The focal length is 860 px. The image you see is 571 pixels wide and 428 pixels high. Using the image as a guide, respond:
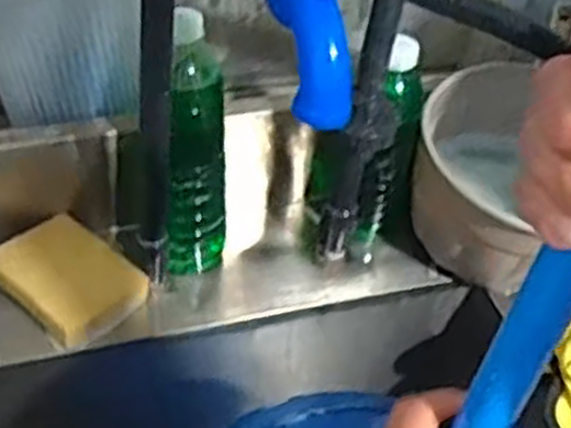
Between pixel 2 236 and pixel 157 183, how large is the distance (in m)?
0.185

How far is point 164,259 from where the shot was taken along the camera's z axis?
0.638 metres

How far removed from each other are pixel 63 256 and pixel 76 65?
0.462 feet

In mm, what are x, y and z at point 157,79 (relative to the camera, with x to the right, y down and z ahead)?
(-80, -84, 534)

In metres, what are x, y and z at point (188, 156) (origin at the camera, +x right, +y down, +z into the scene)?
(-0.070, -0.041, 0.618)

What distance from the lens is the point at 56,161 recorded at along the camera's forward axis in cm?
63.8

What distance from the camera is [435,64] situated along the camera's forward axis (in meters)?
0.871

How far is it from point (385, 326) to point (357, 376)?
0.166 ft

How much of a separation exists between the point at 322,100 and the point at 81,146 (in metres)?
0.375

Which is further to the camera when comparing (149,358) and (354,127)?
(149,358)

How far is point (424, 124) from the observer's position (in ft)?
2.216

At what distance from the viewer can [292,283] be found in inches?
28.10

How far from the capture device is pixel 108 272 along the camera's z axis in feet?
2.071

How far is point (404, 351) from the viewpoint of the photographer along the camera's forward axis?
747 mm

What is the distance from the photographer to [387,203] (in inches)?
28.49

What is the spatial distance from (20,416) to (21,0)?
11.95 inches

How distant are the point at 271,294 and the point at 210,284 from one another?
0.178 feet

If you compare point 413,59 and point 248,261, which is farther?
point 248,261

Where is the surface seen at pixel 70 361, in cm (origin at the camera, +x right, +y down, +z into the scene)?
(-16.1, 11.1, 63.8)

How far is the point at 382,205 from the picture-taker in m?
0.724

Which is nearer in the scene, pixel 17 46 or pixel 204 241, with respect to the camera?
pixel 17 46
